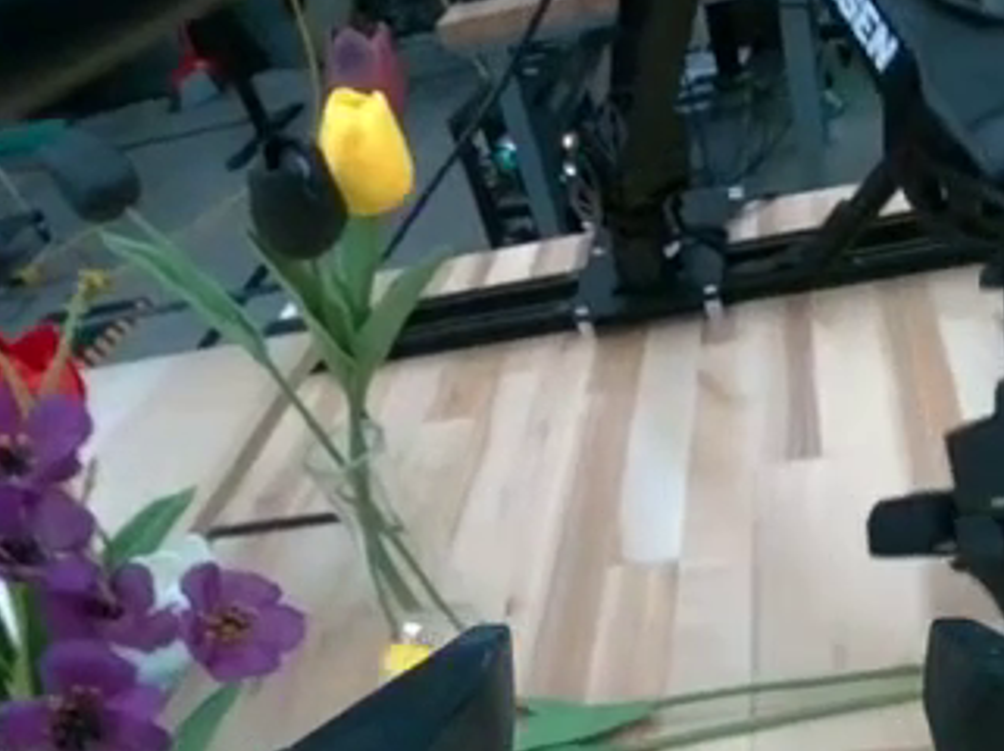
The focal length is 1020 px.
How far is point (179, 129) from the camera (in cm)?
444.6
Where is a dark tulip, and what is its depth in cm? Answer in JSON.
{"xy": [292, 189], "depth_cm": 35.0}
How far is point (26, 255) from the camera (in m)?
3.807
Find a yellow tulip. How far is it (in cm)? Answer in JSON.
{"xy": [361, 139], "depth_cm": 37.1}
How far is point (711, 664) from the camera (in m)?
0.535
